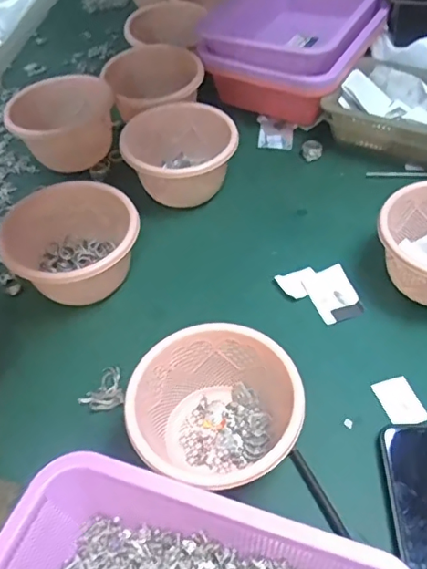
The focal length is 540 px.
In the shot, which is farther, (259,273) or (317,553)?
(259,273)

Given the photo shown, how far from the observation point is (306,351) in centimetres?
56.6

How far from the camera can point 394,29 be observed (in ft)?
2.815

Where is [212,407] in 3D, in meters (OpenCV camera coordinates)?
(-0.001, 0.123, 0.535)

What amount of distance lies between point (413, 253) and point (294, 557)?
0.381 meters

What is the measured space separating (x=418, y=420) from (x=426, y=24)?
63.5 centimetres

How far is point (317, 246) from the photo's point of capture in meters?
0.668

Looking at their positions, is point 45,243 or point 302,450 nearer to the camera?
point 302,450

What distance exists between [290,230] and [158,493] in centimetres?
39.2

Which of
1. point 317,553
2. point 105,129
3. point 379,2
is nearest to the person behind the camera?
point 317,553

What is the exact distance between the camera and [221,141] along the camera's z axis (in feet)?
2.385

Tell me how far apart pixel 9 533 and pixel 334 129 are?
636 mm

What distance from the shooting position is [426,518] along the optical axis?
451mm

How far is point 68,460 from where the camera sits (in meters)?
0.428

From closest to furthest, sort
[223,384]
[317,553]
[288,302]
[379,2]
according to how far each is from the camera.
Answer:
[317,553], [223,384], [288,302], [379,2]

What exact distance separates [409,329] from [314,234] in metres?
0.174

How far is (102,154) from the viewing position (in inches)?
29.74

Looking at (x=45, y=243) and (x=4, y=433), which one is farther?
(x=45, y=243)

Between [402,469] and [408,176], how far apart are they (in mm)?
422

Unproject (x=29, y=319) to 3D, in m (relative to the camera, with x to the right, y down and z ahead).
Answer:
(-0.209, 0.040, 0.619)

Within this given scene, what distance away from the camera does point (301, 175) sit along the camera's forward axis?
76.0 centimetres

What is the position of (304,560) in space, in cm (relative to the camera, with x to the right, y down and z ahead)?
(6.7, 20.5, 39.4)

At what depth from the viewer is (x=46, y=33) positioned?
3.365ft
